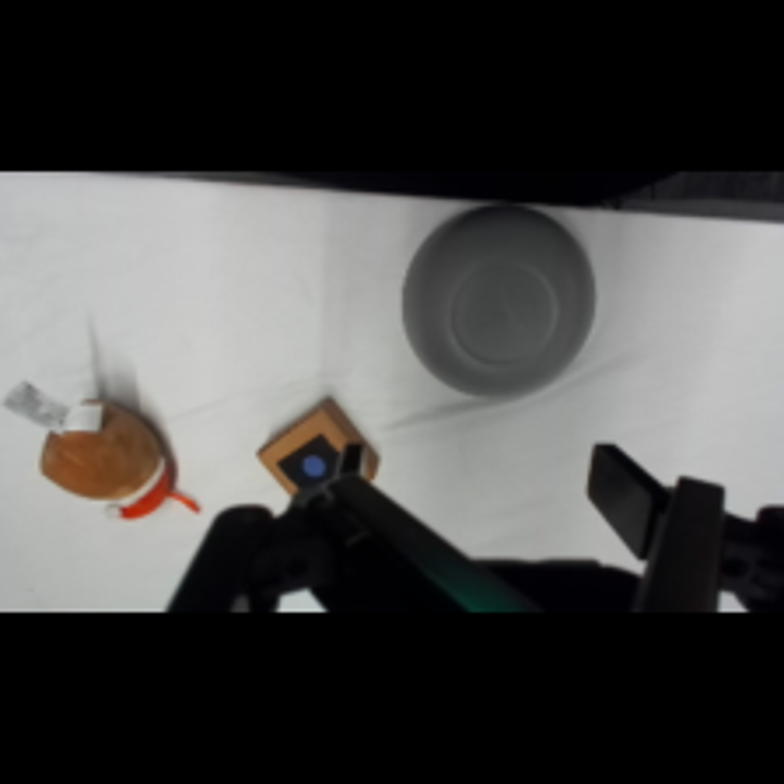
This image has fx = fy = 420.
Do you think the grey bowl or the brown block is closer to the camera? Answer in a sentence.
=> Comparing the grey bowl with the brown block, the nearer to the camera is the grey bowl.
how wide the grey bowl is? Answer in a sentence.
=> The width of the grey bowl is 15.1 centimetres.
